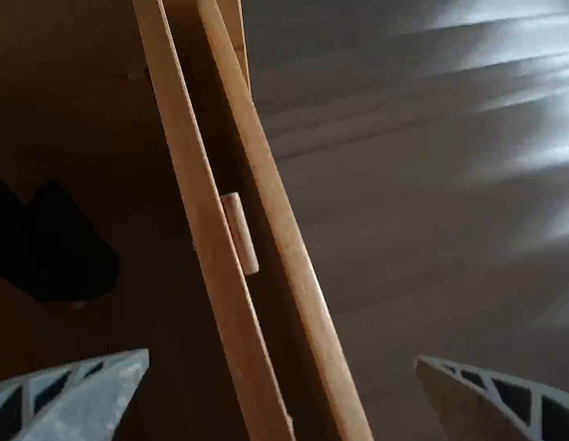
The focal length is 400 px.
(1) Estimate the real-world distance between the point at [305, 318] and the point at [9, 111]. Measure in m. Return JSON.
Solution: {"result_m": 0.296}
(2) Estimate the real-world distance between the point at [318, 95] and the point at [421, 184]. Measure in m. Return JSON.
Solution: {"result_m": 0.423}
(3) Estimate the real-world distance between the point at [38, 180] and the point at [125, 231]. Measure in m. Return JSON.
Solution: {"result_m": 0.140}
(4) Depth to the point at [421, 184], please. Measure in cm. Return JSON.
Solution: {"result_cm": 118.3}
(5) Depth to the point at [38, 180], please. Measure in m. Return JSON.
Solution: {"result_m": 0.363}
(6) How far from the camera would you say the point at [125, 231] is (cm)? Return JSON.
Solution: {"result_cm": 48.8}
